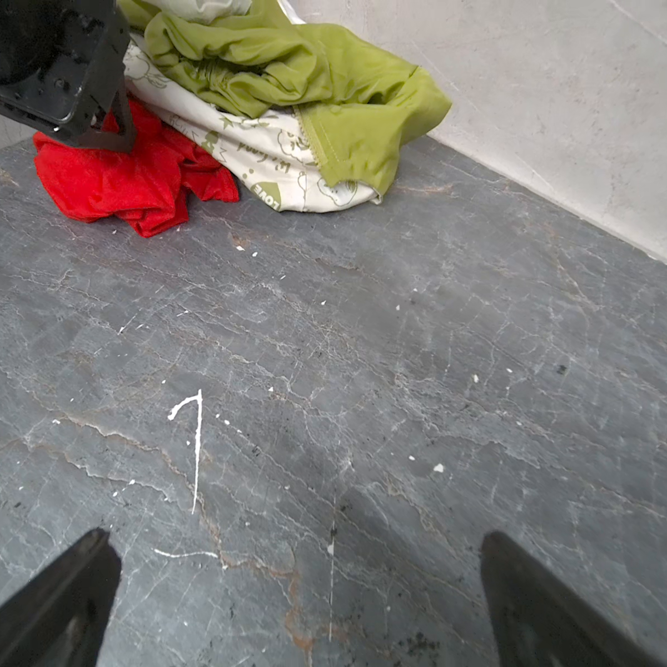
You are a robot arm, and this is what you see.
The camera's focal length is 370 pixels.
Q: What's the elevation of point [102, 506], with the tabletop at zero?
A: 0.0 centimetres
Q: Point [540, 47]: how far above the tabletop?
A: 9.0 centimetres
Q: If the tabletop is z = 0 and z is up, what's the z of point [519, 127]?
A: 2.7 centimetres
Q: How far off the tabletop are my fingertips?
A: 11.5 centimetres
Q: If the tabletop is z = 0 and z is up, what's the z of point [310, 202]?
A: 2.1 centimetres
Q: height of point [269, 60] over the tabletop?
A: 11.1 centimetres
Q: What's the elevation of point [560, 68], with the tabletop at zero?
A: 8.2 centimetres
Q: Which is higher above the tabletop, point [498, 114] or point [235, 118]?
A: point [235, 118]
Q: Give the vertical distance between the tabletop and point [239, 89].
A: 9.1 centimetres
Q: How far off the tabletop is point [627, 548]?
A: 0.0 centimetres
